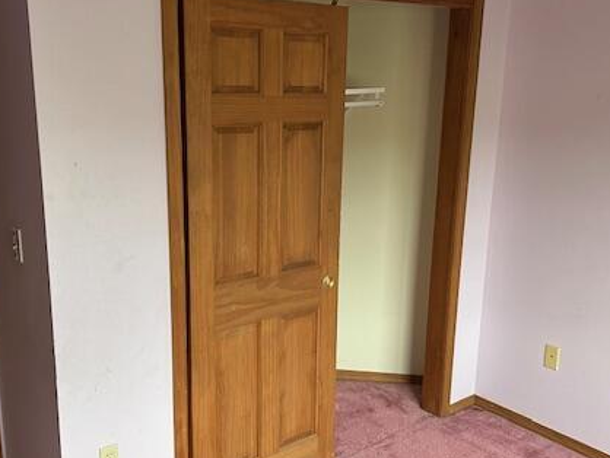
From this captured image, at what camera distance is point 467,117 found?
9.92 ft

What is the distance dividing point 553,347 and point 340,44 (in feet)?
5.60

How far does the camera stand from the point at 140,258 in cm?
209

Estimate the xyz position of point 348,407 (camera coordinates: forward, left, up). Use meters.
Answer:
(3.38, -0.22, -0.91)

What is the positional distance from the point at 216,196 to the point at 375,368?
1.85m

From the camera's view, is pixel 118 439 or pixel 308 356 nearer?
pixel 118 439

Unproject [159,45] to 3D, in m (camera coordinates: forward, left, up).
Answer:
(2.00, 0.44, 0.56)

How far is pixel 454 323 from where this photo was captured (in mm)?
3260

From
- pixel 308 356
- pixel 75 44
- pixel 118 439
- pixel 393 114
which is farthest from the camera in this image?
pixel 393 114

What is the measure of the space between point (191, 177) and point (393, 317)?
1867 millimetres

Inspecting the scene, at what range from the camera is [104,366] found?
6.81 ft

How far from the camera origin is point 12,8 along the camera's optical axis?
1816mm

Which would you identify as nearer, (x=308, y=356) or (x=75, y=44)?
(x=75, y=44)

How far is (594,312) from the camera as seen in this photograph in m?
2.95

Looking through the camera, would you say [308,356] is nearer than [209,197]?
No

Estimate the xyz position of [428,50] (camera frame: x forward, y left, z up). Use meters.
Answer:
(3.31, -0.60, 0.87)

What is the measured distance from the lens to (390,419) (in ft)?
10.8

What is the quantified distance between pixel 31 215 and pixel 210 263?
2.01 feet

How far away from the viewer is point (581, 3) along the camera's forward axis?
2.84 m

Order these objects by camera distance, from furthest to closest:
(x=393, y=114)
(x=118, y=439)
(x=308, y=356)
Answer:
(x=393, y=114) → (x=308, y=356) → (x=118, y=439)

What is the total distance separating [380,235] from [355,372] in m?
0.79

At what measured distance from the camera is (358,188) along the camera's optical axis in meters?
3.56

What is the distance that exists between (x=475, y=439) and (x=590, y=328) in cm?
72
